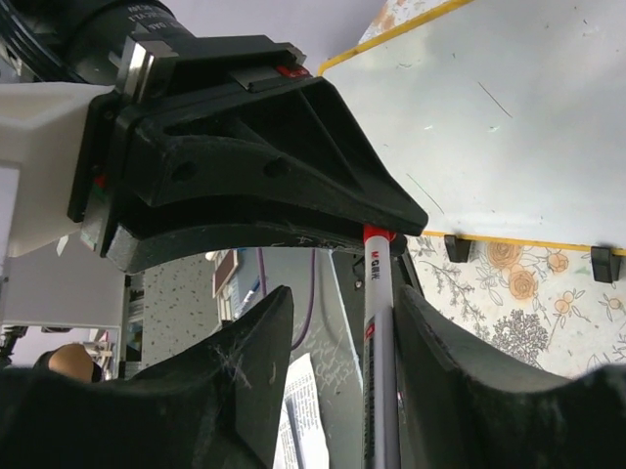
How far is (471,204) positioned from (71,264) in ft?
7.858

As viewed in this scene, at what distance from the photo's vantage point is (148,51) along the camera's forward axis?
11.3cm

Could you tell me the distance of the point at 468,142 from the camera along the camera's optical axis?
0.331 meters

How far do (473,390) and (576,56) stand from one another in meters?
0.245

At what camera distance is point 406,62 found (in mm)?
321

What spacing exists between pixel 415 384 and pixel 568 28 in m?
0.226

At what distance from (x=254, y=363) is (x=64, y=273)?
254.0cm

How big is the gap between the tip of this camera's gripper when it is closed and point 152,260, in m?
0.067

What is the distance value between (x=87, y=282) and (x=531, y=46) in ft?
8.196

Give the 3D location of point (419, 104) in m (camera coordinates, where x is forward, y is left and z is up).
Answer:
(0.342, -0.087, 0.107)

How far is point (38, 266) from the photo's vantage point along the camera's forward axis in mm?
2215

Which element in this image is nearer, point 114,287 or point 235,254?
point 235,254

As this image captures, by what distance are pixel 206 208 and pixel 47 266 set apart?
2.466m

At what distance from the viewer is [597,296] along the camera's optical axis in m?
0.326

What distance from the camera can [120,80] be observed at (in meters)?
0.121

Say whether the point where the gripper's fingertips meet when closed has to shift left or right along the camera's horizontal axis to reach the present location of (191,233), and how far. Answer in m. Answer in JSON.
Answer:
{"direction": "left", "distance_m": 0.052}

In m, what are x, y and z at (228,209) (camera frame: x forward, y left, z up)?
(0.159, 0.031, 0.009)

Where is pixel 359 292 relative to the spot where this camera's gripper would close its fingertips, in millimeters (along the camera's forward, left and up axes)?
(435, -54, -61)

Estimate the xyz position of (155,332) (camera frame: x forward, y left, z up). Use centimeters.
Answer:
(239.1, 86.6, -54.3)

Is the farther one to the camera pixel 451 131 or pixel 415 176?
pixel 415 176

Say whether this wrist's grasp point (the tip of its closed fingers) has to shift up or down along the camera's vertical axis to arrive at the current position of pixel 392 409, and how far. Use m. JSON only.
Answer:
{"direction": "down", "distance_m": 0.029}

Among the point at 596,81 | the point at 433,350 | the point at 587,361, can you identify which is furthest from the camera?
the point at 587,361

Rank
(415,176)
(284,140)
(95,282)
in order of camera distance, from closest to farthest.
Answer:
1. (284,140)
2. (415,176)
3. (95,282)

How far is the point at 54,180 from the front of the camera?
0.423ft

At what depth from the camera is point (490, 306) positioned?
0.409m

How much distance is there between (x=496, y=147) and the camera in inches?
12.33

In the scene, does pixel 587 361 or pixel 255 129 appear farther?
pixel 587 361
